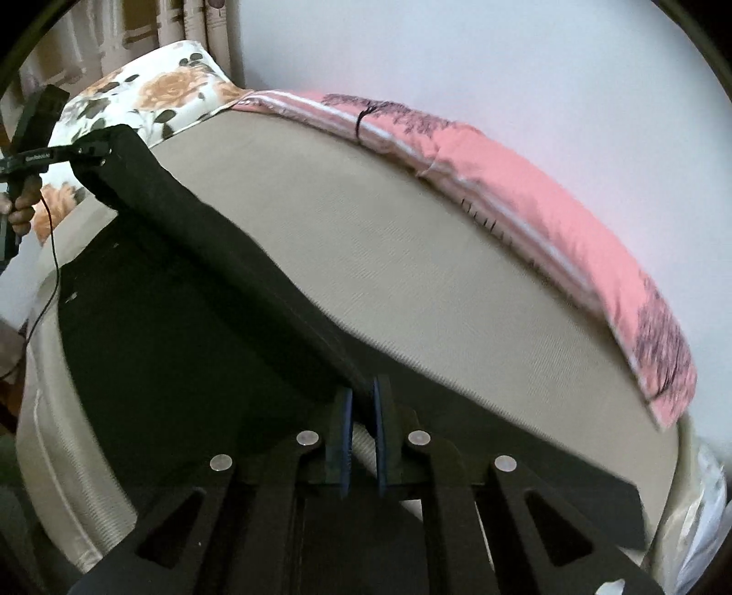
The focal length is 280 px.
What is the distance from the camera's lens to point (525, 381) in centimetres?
25.0

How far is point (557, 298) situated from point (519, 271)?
65mm

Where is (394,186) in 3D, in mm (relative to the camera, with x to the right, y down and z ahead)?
(43, -170, 359)

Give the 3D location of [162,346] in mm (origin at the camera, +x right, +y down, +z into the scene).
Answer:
(-142, 25, 162)

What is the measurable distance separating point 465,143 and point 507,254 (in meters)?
0.157

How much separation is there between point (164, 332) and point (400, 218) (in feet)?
0.928

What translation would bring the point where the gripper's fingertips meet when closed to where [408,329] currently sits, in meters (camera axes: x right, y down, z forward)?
(0.043, -0.019, 0.136)

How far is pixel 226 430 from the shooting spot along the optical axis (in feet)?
0.483

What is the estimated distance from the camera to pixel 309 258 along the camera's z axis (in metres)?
0.293

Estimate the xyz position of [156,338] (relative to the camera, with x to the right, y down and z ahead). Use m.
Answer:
(-0.150, 0.020, 0.163)

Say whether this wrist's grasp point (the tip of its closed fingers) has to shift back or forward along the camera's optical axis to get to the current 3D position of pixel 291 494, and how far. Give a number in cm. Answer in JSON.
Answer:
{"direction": "back", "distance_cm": 7.6}

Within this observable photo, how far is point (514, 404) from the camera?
0.238 meters

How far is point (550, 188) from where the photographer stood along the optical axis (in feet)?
0.884

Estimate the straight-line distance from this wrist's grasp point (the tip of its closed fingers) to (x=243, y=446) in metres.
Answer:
0.090

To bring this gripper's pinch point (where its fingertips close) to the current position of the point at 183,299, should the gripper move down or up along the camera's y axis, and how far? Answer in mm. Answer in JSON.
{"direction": "up", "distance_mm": 45}

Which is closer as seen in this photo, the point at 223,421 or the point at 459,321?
the point at 223,421

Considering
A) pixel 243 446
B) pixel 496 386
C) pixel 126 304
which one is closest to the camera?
pixel 243 446

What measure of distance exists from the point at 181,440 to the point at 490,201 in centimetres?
37.3

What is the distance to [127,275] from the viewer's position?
178mm

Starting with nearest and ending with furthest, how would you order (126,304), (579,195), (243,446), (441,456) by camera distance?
(441,456) < (243,446) < (126,304) < (579,195)

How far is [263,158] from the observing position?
377mm

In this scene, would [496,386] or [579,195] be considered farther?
[579,195]

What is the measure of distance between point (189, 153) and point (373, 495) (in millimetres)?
578

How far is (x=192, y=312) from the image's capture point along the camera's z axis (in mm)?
177

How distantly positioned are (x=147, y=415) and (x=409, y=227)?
323 mm

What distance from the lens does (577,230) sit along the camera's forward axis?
25.1 cm

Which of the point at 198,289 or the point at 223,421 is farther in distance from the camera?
the point at 198,289
